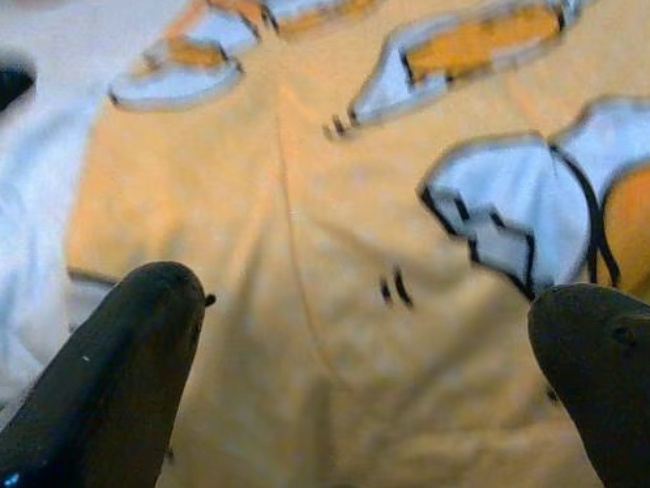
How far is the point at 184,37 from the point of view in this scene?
2.126ft

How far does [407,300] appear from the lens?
310 millimetres

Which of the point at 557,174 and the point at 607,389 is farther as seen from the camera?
the point at 557,174

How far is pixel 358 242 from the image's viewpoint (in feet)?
1.031

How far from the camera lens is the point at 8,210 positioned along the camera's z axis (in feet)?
1.474

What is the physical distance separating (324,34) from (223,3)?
269mm

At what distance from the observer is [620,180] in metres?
0.308

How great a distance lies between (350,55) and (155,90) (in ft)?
0.638

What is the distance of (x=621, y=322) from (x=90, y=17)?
104.4 cm

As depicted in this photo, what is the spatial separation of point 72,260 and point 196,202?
0.311 feet

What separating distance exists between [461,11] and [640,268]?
0.324 meters

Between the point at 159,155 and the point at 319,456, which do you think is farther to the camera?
the point at 159,155

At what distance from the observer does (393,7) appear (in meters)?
0.566

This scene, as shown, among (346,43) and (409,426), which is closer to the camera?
(409,426)

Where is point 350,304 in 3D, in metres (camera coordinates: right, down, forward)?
(0.015, 0.036, 0.316)

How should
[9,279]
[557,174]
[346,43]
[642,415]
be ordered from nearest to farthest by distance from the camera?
[642,415] < [557,174] < [9,279] < [346,43]

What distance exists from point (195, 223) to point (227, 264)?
43mm

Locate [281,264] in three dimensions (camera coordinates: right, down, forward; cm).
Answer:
(-2.7, 1.3, 32.6)

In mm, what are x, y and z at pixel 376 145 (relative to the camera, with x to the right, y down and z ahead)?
(34, -65, 351)

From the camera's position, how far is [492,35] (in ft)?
1.481

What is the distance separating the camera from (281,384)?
32.9cm

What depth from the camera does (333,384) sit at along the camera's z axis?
327 mm

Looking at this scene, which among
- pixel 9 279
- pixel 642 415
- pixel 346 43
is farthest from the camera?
pixel 346 43
